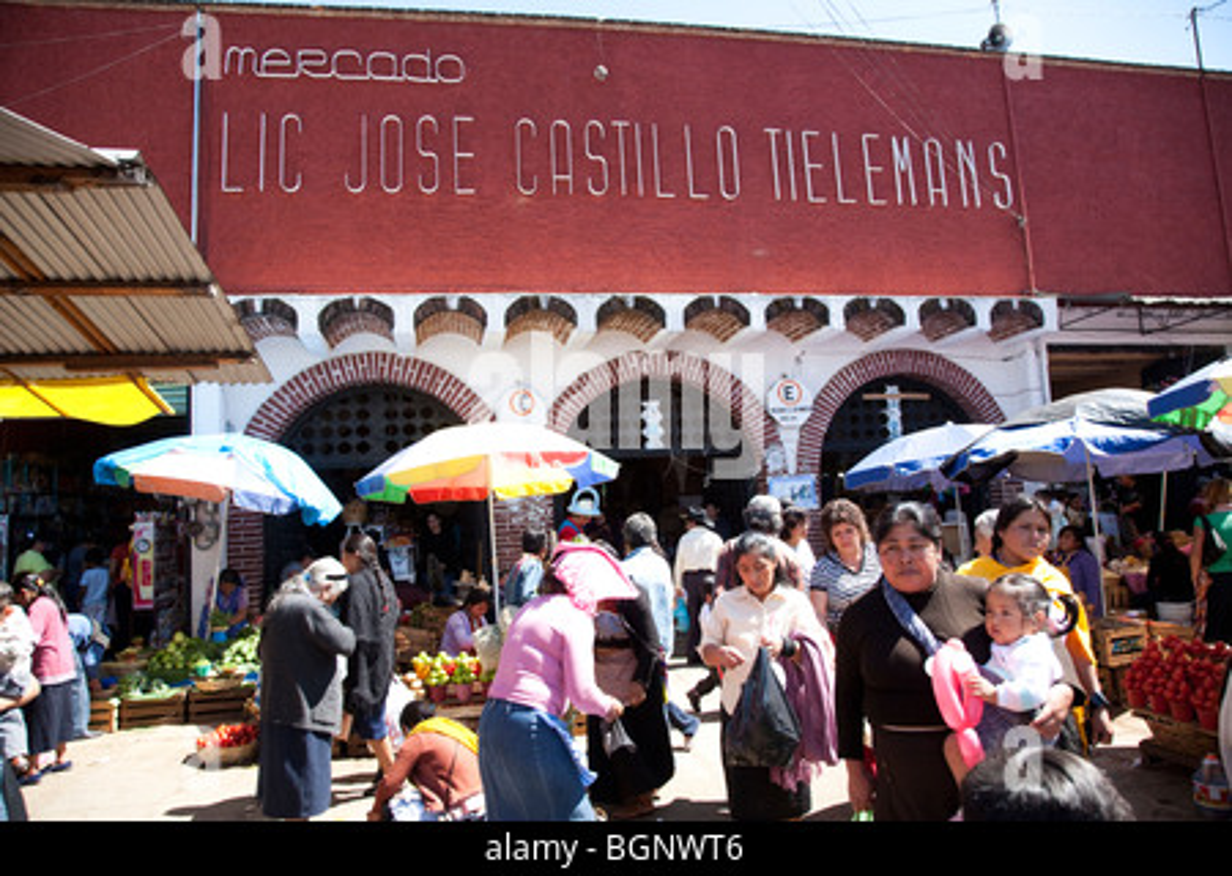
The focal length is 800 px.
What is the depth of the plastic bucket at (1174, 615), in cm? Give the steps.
Opposite edges: (1155, 612), (1194, 613)
Physical size ≈ 29.9 cm
Size in the image = √((1194 - 1155)² + (613 - 612)²) = 39 px
Distance from the camera = focal length · physical size / size in the image = 800 · 29.9 / 39 = 613.3 cm
